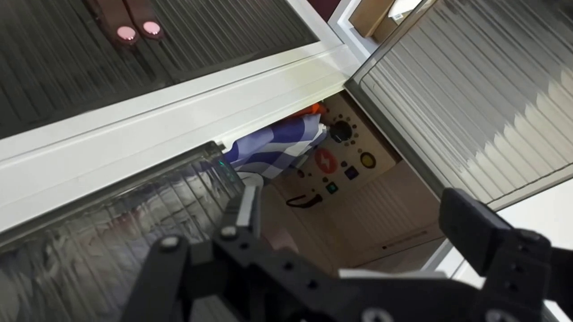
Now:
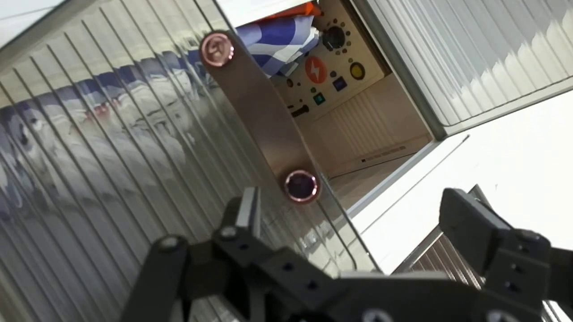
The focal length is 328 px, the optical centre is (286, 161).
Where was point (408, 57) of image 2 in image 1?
[417, 145]
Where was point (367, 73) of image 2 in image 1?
[378, 161]
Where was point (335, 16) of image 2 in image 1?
[340, 112]
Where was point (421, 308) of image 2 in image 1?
on the gripper
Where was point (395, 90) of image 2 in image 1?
[408, 176]
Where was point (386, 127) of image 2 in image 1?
[404, 212]
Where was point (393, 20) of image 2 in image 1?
[397, 113]
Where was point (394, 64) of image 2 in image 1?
[404, 152]
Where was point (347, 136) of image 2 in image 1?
[364, 223]
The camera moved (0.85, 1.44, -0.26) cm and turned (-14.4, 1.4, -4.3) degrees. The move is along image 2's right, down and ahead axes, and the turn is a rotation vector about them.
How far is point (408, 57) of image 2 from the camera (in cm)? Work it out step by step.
Match in image 1: (417, 145)
Lens distortion: small
With the camera's turn undone = (417, 145) rotated by (14.4, -1.4, 4.3) degrees = (417, 70)
Parallax in y = 70 - 57 = 13 px
Pixels from centre = 70 - 161 = -91 px
Depth = (focal length × move down - pixels from centre × move ahead) / parallax = (328 × 1.44 - (-91) × (-0.26)) / 13 = (472.32 - 23.66) / 13 = 448.66 / 13 = 34.5 cm
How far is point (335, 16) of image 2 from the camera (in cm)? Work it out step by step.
Match in image 1: (340, 112)
Lens distortion: small
With the camera's turn undone = (340, 112) rotated by (14.4, -1.4, 4.3) degrees = (342, 27)
Parallax in y = 27 - 16 = 11 px
Pixels from centre = 27 - 161 = -134 px
Depth = (focal length × move down - pixels from centre × move ahead) / parallax = (328 × 1.44 - (-134) × (-0.26)) / 11 = (472.32 - 34.84) / 11 = 437.48 / 11 = 39.8 cm
